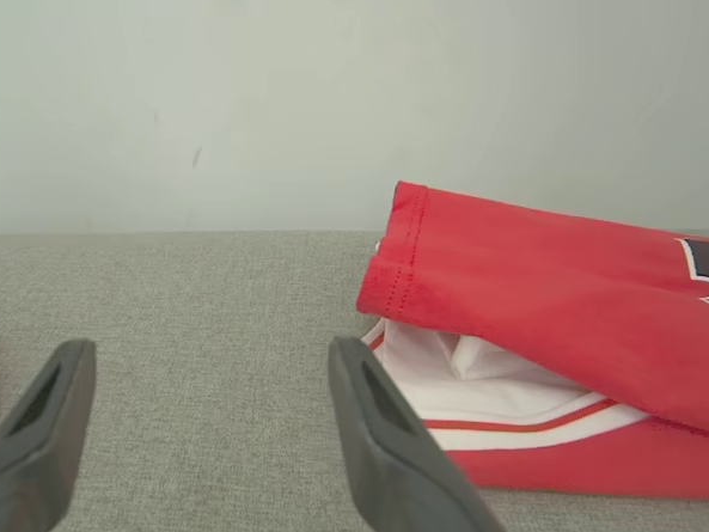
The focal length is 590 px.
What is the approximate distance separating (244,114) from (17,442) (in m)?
0.438

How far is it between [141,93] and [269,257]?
0.217 meters

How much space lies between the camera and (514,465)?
21.3 cm

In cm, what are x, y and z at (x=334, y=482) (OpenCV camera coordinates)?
(-0.7, 7.6, 20.6)

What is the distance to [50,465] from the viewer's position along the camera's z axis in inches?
2.87

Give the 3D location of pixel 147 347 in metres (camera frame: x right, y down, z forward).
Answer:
(-0.096, 0.038, 0.261)

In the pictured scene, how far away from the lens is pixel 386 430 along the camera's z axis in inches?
3.45

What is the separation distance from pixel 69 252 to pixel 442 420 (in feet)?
0.845

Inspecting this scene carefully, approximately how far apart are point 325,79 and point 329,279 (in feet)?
0.696

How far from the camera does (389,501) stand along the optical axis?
8.0 centimetres

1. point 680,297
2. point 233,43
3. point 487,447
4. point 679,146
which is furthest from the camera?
point 679,146

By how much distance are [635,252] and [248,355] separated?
19.4 cm

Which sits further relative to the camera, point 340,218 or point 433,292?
point 340,218

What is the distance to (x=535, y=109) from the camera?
495 millimetres

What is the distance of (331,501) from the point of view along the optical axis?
0.200 meters

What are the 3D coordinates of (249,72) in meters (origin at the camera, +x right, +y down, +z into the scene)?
(-0.083, -0.154, 0.463)

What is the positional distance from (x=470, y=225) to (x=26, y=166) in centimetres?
39.7

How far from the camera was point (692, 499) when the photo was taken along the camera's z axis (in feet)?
0.720

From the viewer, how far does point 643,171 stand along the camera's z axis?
20.78 inches

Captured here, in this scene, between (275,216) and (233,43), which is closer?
(233,43)

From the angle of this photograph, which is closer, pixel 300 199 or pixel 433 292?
pixel 433 292

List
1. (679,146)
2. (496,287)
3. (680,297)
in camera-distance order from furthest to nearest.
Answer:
(679,146), (680,297), (496,287)

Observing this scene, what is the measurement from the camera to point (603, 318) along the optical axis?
247 millimetres
